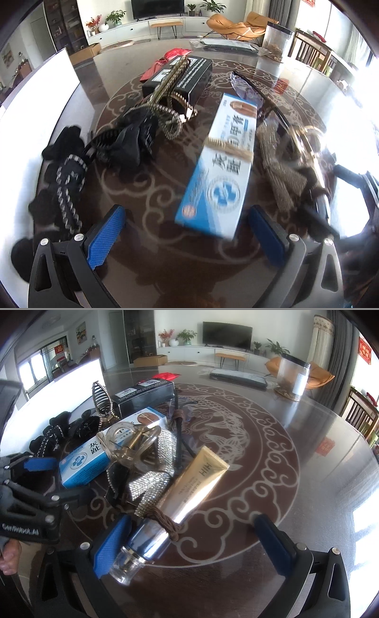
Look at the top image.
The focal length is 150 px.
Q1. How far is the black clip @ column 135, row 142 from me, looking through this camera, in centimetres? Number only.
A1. 10.8

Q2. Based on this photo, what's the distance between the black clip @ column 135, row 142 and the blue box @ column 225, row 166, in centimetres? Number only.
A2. 7.1

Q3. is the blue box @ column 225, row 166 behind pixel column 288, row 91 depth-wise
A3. no

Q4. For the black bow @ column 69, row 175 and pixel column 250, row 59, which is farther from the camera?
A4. pixel column 250, row 59

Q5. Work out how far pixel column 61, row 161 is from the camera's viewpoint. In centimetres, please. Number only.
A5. 9.5

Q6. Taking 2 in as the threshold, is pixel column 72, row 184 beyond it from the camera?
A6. yes

